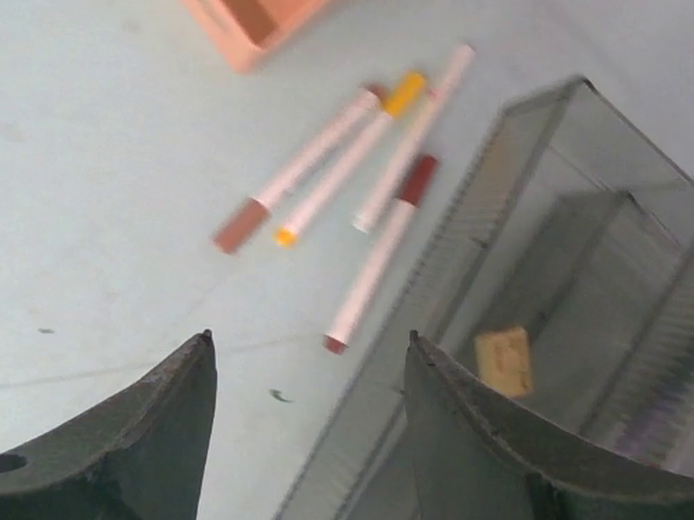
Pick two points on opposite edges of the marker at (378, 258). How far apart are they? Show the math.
Physical size ≈ 12.1 cm
Opposite edges: (332, 350), (430, 156)
Apparent size = √((430 − 332)² + (350 − 156)²) = 217 px
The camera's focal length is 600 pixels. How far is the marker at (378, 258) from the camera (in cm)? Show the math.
Distance = focal length × physical size / apparent size = 600 × 12.1 / 217 = 33.5 cm
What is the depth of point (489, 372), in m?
0.290
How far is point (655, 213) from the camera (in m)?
0.314
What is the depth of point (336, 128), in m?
0.318
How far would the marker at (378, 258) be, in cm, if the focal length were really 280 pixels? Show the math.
Distance = focal length × physical size / apparent size = 280 × 12.1 / 217 = 15.6 cm
